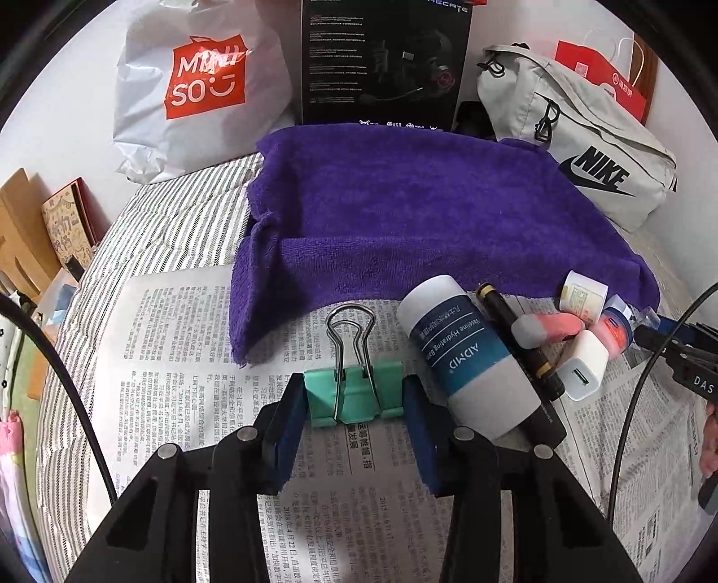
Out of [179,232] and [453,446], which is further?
[179,232]

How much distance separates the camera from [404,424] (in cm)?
11.7

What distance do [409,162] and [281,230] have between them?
198 mm

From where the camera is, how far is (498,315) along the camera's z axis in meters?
0.138

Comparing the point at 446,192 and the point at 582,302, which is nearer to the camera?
the point at 582,302

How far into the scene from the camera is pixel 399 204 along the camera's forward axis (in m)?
0.209

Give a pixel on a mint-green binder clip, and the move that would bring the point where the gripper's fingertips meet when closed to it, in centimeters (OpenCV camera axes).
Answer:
[354, 395], offset (0.0, 0.1, -1.6)

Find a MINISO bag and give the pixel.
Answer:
(198, 90)

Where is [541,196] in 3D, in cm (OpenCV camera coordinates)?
(22.2, -13.7, 25.1)

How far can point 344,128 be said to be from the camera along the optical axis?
24.6cm

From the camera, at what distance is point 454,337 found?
0.350 feet

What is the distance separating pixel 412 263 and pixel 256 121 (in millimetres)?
260

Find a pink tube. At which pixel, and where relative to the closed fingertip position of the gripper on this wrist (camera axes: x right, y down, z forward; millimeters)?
(552, 327), offset (105, -27, -12)

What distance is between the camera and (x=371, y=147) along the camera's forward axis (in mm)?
255

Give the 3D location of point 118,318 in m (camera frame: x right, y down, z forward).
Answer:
(-0.163, 0.005, 0.138)

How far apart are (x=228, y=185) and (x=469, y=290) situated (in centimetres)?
24.3

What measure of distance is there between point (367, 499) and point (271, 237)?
4.90 inches

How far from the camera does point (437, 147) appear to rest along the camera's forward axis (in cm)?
26.0

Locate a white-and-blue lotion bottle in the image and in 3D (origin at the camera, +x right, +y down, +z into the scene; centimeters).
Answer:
(467, 354), at (4.5, 1.7, 10.2)

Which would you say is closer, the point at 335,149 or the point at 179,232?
the point at 179,232

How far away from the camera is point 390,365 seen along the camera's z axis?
0.399ft

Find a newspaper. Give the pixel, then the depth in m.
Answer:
[180,341], 0.133 m

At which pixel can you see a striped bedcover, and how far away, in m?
(180, 215), 0.208 m
